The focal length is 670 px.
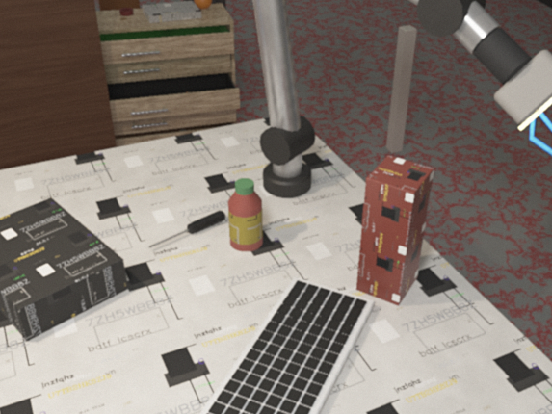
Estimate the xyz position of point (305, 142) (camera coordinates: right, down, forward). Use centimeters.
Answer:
(5.3, -11.3, 118.3)

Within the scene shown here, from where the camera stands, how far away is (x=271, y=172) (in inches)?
48.26

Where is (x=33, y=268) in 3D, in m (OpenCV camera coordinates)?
(-0.341, 0.086, 0.968)

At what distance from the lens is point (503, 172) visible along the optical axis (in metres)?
2.76

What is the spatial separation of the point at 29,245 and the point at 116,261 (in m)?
0.14

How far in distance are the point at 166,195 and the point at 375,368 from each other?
1.734 ft

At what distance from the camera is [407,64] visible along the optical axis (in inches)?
104.97

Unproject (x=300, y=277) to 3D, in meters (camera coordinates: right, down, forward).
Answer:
(0.038, 0.110, 1.038)

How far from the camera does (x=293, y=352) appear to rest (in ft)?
2.92

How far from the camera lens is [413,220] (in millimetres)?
910

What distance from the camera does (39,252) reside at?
1.00 m

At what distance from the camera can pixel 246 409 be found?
31.99 inches

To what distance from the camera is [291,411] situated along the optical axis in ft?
2.65

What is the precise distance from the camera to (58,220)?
3.482ft
